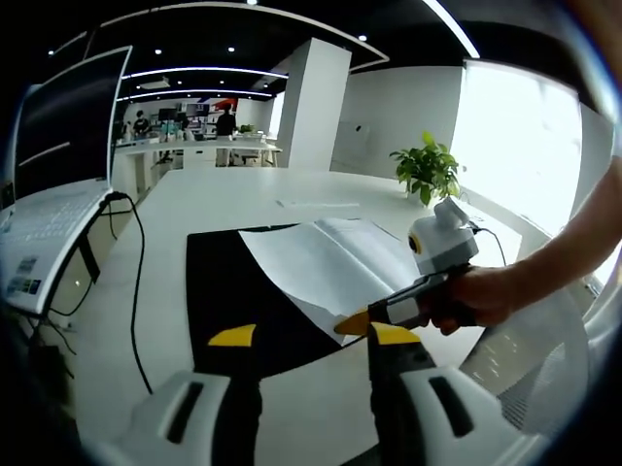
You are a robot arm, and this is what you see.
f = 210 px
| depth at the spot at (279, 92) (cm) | 554.0 |
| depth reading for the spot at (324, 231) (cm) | 45.8 |
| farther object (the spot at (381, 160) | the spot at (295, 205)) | spot at (381, 160) |
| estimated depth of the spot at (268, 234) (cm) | 42.3 |
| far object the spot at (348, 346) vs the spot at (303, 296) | spot at (303, 296) |
